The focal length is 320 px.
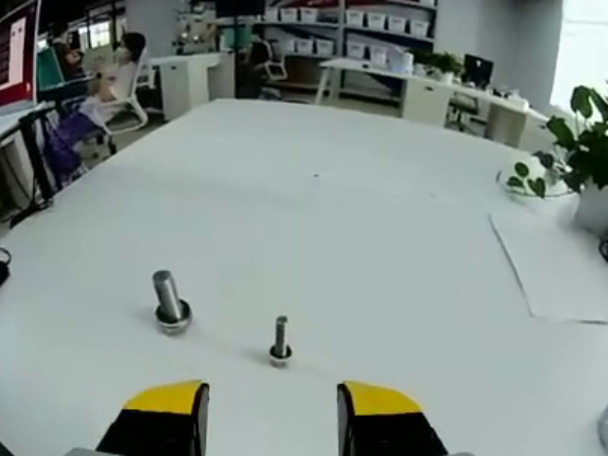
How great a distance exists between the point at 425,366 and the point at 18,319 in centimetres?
45.8

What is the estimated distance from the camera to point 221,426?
21.2 centimetres

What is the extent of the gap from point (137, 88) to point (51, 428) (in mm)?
4371

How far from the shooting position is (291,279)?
1.187 ft

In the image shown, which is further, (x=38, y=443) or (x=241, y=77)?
(x=241, y=77)

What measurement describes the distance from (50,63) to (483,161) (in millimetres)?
2253

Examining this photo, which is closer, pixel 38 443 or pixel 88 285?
pixel 38 443

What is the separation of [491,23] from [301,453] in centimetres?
614.0

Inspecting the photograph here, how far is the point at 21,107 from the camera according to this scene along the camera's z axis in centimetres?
42.0

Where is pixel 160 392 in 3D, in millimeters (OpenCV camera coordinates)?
(-44, 52, 83)

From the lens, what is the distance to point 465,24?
4.048 m

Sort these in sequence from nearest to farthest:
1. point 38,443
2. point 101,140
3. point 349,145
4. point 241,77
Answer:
point 38,443 → point 349,145 → point 101,140 → point 241,77

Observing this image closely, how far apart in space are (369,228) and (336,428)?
29.6 centimetres

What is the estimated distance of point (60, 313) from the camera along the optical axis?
27.6 cm

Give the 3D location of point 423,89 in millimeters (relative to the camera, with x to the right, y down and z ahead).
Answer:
(1133, -1272, 2605)

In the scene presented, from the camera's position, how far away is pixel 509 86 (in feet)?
13.984

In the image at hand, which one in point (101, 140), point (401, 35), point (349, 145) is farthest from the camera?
point (401, 35)

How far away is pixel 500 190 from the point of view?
2.101 feet

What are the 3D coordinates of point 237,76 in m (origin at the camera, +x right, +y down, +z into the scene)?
(-0.876, -2.151, 4.047)

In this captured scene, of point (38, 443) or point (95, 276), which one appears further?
point (95, 276)

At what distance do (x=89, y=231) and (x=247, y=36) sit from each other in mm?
4326

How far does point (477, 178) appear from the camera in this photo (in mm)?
678

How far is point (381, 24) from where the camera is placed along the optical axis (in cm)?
448.1
